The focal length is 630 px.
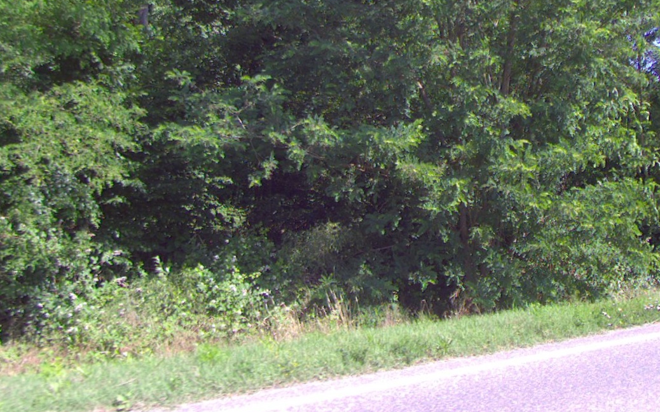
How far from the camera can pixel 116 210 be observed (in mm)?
11621

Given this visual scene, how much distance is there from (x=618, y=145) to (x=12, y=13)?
31.2 ft

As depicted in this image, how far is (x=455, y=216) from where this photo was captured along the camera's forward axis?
449 inches

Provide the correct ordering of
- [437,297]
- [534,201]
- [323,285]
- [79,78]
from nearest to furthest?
[534,201] < [79,78] < [323,285] < [437,297]

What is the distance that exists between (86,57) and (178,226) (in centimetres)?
407

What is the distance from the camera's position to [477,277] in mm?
9794

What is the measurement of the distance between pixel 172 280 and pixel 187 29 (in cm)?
684

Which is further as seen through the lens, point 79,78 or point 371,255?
point 371,255

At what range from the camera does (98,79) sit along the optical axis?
10.3m

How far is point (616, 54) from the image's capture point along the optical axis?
32.2ft

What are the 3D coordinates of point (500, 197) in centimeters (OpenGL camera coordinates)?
(258, 13, -942)

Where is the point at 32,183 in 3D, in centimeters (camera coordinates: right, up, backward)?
(-431, 32, -913)

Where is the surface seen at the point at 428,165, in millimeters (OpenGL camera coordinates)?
(1432, 565, -9084)

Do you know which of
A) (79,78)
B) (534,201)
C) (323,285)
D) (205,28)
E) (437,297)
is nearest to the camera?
(534,201)

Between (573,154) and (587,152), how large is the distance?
8.0 inches

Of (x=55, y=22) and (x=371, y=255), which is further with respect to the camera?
(x=371, y=255)

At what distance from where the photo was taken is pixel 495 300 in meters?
10.3

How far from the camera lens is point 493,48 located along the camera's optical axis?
386 inches

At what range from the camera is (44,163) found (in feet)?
25.7

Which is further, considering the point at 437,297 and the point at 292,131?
the point at 437,297

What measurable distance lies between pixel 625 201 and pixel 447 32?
3808 mm

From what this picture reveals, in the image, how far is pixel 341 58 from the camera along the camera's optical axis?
11.1m

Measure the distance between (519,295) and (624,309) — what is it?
8.94 ft
